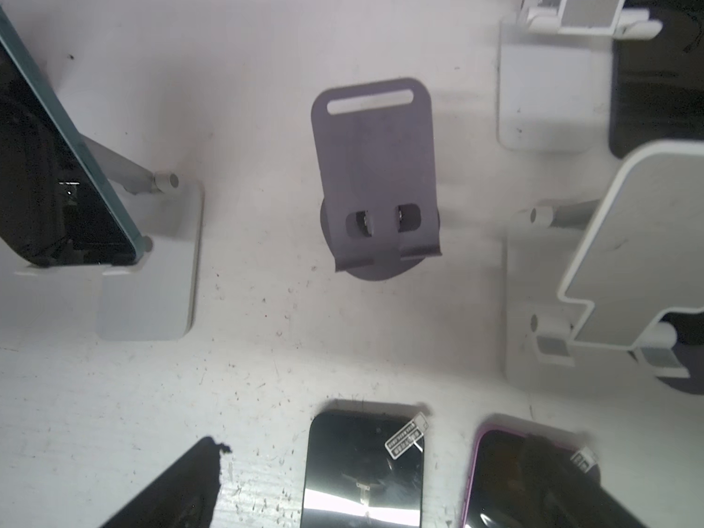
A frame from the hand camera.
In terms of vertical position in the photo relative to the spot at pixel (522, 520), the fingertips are further up.
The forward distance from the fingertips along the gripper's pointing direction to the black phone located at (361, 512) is 5 cm.
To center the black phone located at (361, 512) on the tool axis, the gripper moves 1 cm left and 12 cm down.
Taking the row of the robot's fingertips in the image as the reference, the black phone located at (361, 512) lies below it.
